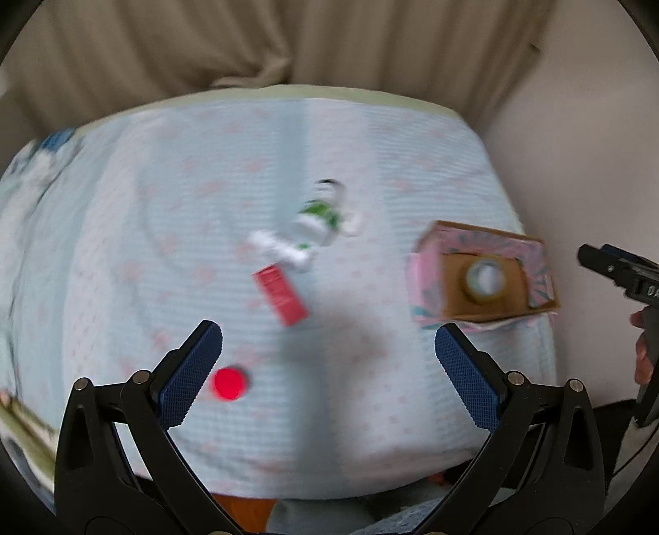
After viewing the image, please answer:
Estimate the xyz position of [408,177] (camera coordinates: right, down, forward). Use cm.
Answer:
(18.8, -18.8, 55.9)

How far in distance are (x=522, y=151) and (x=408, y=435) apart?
3.139 feet

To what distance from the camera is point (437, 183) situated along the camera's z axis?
0.56 metres

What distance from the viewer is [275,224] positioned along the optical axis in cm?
47.9

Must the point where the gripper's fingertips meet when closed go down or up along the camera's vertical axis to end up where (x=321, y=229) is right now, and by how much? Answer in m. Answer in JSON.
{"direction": "up", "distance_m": 0.083}

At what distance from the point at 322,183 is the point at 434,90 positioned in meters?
0.73

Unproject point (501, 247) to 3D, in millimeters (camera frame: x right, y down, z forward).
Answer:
(375, -19, 459)

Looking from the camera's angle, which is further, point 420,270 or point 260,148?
point 260,148

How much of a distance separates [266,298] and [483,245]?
440 mm

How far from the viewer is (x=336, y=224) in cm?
45.8

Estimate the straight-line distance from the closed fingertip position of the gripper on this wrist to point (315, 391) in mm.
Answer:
298

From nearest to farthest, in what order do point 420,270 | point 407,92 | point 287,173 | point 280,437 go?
point 280,437 → point 420,270 → point 287,173 → point 407,92

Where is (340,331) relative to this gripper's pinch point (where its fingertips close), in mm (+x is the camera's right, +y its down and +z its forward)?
(19, 91, 282)

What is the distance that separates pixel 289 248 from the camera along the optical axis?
435 mm

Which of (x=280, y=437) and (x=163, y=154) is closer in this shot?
(x=280, y=437)

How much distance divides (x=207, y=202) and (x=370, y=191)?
347 mm

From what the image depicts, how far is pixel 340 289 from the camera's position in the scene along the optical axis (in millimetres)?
445

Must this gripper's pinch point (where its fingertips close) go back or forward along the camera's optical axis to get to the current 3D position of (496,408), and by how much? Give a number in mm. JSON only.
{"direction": "back", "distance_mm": 75}

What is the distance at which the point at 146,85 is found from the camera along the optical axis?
54.4cm

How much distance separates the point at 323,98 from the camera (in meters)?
0.63

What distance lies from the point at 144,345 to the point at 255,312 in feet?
0.75

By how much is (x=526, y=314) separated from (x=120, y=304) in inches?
30.73

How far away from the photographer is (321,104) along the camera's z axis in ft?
2.05

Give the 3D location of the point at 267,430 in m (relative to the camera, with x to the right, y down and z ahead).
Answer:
(-0.098, 0.280, 0.331)

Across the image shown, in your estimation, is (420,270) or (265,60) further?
(265,60)

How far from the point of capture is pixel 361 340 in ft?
1.35

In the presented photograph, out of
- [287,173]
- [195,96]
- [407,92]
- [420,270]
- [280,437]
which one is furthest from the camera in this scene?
[407,92]
